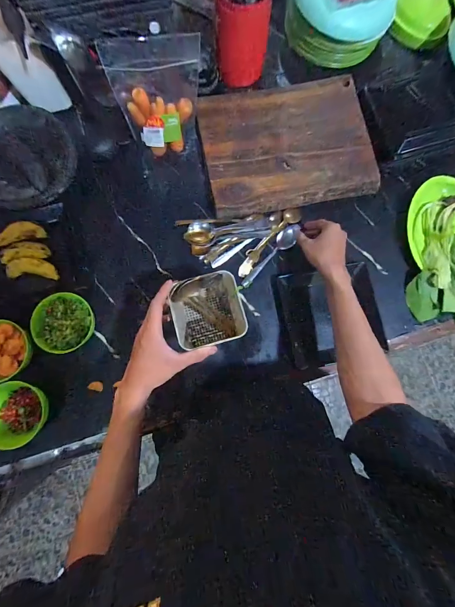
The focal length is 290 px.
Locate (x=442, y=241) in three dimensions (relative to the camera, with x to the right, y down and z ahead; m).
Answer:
(0.475, -0.137, 0.638)

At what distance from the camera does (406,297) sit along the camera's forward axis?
628 millimetres

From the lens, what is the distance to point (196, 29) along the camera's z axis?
583 mm

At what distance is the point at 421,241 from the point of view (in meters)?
0.635

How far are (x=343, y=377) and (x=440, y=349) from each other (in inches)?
53.77

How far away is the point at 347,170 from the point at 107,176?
52.4 cm

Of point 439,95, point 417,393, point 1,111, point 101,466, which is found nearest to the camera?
point 101,466

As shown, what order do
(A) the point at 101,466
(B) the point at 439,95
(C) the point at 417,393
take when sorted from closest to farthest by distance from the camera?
1. (A) the point at 101,466
2. (B) the point at 439,95
3. (C) the point at 417,393

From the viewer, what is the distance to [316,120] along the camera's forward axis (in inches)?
25.20

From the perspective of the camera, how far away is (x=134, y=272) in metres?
0.617

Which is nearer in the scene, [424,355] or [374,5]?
[374,5]

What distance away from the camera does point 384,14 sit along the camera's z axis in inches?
25.17

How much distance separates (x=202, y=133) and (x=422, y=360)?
4.823 feet

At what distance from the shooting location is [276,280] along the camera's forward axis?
617 millimetres

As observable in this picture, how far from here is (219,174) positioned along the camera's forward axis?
2.039ft

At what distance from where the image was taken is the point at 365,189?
646 mm

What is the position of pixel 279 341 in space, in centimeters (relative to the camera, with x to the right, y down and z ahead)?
(10.8, 8.1, 60.5)

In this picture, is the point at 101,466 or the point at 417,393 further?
the point at 417,393

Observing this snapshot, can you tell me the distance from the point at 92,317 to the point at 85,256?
0.454 ft

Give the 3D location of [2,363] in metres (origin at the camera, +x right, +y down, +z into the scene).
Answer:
(-0.400, 0.107, 0.513)

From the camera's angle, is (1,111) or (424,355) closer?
(1,111)

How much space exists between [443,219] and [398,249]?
0.412ft

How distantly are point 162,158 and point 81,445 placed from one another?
2.047ft
